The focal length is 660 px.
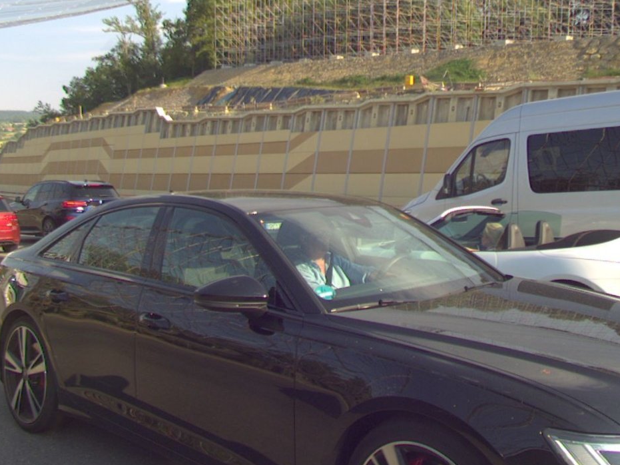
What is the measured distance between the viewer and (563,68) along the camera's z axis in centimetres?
7085

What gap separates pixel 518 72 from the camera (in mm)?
74002

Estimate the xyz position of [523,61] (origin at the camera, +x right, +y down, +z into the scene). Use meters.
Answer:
(24.95, -19.22, 75.04)

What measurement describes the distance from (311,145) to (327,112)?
4.08 meters

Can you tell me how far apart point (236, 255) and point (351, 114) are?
69457 millimetres

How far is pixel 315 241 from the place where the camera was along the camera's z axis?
14.6 feet

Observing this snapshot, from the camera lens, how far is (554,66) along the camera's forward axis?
71600 mm

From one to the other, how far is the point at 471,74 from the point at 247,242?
77624 mm

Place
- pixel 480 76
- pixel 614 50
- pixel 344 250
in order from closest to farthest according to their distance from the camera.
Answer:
pixel 344 250
pixel 614 50
pixel 480 76

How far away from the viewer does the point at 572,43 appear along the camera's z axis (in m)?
73.5

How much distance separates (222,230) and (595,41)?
76.9 metres

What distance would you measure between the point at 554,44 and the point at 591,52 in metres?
5.08

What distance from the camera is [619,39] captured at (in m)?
69.9

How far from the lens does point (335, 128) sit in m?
73.8

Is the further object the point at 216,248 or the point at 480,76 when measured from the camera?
the point at 480,76

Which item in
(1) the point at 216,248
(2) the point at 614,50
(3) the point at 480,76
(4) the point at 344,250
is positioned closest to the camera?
(4) the point at 344,250

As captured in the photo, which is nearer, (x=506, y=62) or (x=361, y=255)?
(x=361, y=255)

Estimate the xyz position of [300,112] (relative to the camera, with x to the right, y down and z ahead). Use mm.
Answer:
(-1032, -13697, 77331)

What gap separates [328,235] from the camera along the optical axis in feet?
14.6

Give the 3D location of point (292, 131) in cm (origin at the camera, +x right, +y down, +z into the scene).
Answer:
(-194, -1171, 7837)

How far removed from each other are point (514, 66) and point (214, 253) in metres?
77.2

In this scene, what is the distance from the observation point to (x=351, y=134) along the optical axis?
236 ft
